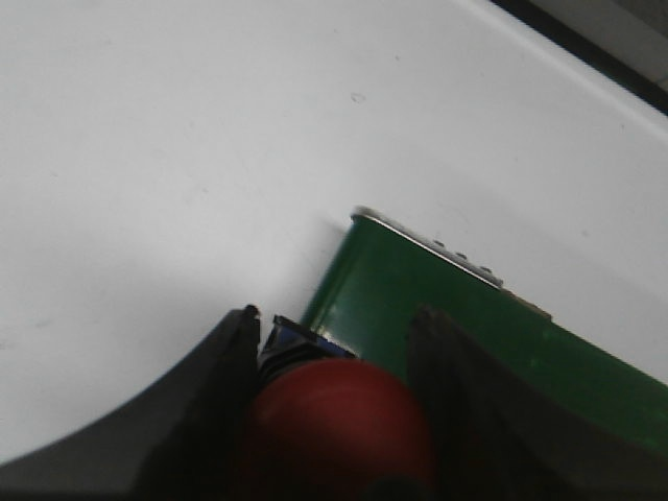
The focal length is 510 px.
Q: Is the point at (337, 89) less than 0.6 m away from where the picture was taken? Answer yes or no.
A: yes
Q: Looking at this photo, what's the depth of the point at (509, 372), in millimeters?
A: 94 mm
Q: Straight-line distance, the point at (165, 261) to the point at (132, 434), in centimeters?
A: 22.7 cm
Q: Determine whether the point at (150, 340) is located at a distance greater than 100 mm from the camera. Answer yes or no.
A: yes
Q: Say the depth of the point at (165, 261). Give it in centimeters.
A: 28.8 cm
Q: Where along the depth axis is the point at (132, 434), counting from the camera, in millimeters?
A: 71 mm
